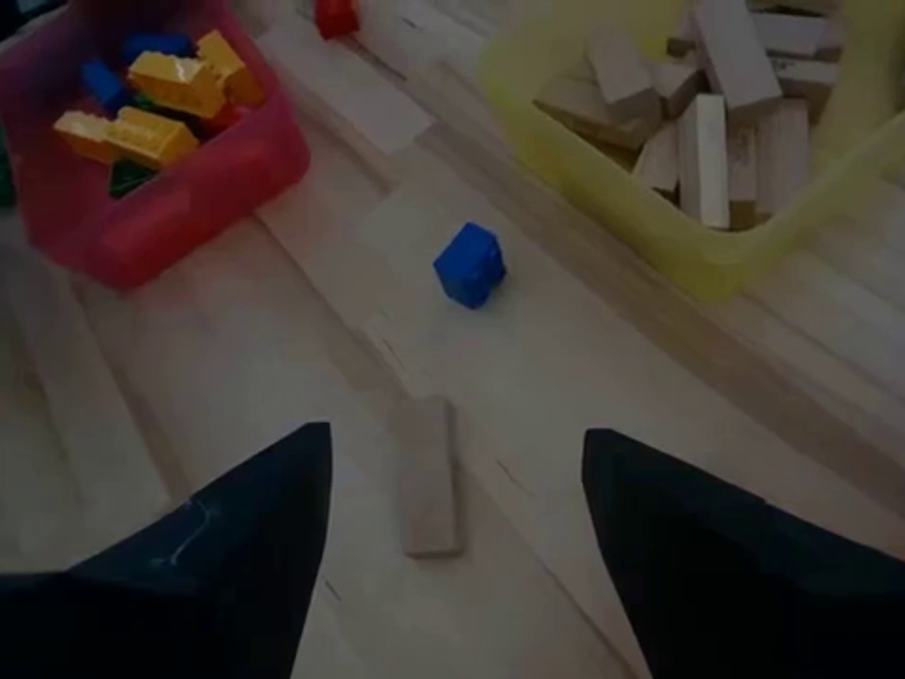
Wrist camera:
Operator: To pick up the small blue brick at x=470, y=270, how wide is it across (mm)? No need to be exact. Spell it out.
Robot: thirty-four millimetres
Operator: What is the Euclidean distance between the small blue brick at x=470, y=270 and the tan wooden block at x=734, y=57 (mm)? No need to be exact. Spell it out.
Robot: one hundred seventy-four millimetres
